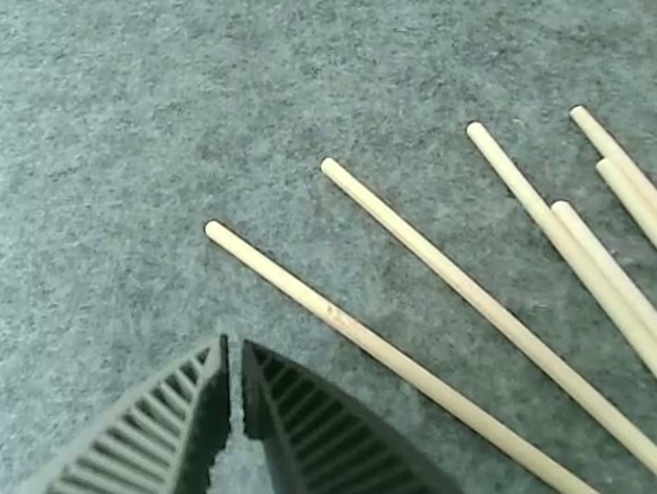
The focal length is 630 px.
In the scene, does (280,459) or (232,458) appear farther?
(232,458)

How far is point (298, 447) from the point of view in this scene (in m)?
0.10

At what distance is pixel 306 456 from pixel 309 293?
0.10 metres

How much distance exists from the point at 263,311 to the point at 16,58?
15.7 cm

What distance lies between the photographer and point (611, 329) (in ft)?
0.61

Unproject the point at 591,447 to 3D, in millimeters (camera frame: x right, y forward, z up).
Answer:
(68, 171, -52)

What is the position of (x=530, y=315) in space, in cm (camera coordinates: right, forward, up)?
(5.8, 18.9, -2.0)

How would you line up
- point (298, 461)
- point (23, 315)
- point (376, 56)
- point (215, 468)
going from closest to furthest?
point (298, 461)
point (215, 468)
point (23, 315)
point (376, 56)

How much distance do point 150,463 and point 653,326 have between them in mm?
145

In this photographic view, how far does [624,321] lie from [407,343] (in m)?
0.06

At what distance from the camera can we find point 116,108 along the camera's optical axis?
0.23 meters

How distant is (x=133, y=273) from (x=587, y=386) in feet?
0.45

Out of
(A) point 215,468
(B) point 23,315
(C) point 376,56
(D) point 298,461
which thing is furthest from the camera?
(C) point 376,56

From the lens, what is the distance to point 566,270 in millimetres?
195

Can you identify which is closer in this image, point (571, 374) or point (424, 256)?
point (571, 374)

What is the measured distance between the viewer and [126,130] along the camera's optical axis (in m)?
0.23

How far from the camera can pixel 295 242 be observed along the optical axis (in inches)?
8.02

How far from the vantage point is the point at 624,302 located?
18.4 cm

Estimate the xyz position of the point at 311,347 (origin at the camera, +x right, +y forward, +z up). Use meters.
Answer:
(-0.005, 0.187, -0.030)

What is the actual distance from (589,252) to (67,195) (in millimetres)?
171

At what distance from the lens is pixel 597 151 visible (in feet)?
0.71

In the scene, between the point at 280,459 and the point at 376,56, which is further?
the point at 376,56

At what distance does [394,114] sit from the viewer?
0.747 ft
